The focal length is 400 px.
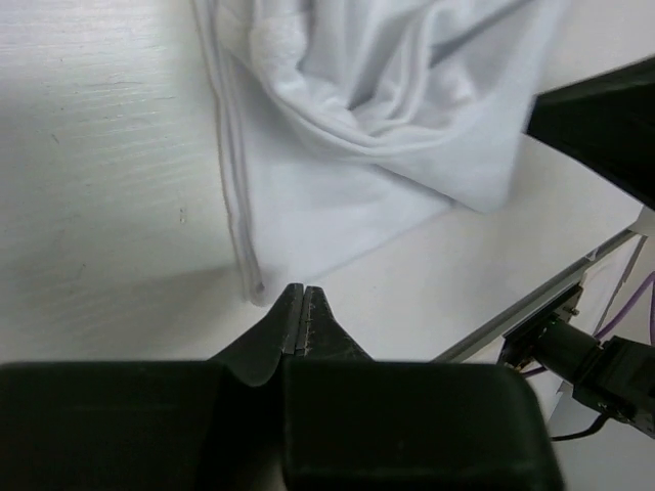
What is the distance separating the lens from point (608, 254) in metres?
0.56

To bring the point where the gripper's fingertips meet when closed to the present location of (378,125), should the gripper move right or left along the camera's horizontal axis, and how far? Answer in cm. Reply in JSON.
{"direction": "right", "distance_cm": 2.9}

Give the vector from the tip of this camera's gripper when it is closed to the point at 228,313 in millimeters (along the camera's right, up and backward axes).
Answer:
(-37, -13, -38)

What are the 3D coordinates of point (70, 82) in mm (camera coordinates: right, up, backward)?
(-71, 48, -113)

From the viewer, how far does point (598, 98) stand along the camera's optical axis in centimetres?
16.4

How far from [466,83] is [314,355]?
151 millimetres

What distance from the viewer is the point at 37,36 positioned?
10.5 centimetres

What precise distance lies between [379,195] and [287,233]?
0.06 metres

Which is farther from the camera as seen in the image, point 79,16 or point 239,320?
point 239,320

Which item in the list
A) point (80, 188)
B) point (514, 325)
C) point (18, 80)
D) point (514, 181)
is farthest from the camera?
point (514, 325)

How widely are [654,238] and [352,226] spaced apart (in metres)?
0.65

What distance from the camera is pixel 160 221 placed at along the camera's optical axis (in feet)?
0.48

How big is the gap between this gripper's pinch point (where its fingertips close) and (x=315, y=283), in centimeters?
6.4

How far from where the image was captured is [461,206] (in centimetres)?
27.0

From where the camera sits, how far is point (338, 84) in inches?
5.93

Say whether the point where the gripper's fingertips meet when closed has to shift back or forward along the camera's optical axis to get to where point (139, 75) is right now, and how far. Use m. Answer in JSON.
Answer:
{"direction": "back", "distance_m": 0.027}

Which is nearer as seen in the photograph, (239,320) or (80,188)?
(80,188)

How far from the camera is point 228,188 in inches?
6.21

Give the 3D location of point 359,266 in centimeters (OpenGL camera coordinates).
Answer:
(2.3, -1.0, -23.2)

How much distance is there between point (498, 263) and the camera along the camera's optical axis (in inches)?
13.79

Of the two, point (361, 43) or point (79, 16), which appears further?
point (361, 43)

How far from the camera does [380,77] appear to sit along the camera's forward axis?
0.16 metres

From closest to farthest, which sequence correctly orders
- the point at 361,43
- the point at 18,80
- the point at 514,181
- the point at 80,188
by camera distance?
the point at 18,80, the point at 80,188, the point at 361,43, the point at 514,181

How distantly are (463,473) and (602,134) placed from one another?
191 millimetres

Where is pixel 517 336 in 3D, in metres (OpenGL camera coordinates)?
(0.224, -0.098, -0.452)

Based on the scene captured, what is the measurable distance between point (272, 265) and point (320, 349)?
0.10 meters

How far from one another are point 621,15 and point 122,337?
0.38 metres
